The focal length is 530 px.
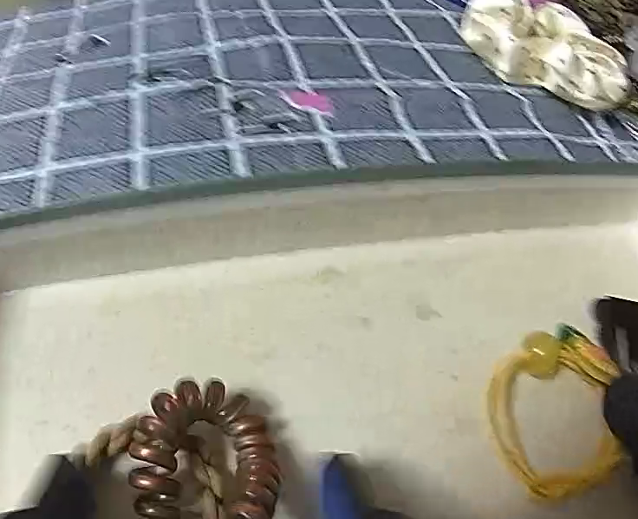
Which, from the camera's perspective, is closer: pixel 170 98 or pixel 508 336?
pixel 508 336

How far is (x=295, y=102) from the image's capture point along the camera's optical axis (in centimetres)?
23.7

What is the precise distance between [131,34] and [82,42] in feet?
0.092

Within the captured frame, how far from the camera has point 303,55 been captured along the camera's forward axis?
0.267m

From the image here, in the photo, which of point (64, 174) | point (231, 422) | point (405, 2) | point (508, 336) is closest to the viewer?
point (231, 422)

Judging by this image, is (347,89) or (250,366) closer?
(250,366)

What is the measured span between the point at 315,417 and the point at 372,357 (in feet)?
0.085

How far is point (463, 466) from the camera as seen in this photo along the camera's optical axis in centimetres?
13.7

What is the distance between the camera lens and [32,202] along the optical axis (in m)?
0.184

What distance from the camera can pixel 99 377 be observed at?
0.140 metres

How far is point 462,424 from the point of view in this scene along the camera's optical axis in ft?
0.477

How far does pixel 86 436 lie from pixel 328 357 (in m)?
0.072

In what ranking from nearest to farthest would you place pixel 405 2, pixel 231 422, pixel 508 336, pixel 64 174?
pixel 231 422 → pixel 508 336 → pixel 64 174 → pixel 405 2

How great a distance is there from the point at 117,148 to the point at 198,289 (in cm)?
8.3

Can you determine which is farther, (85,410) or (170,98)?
(170,98)

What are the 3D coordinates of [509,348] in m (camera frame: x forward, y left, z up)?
(0.165, -0.063, -0.027)

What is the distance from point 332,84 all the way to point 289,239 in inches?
4.50

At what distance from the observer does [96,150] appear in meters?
0.205

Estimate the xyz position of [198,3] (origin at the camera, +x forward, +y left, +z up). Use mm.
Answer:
(305, 67, 164)

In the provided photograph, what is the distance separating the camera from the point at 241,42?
271 millimetres

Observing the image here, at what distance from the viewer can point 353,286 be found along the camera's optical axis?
17.1cm

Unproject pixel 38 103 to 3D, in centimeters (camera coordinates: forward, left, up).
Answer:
(22.5, 13.0, 7.9)
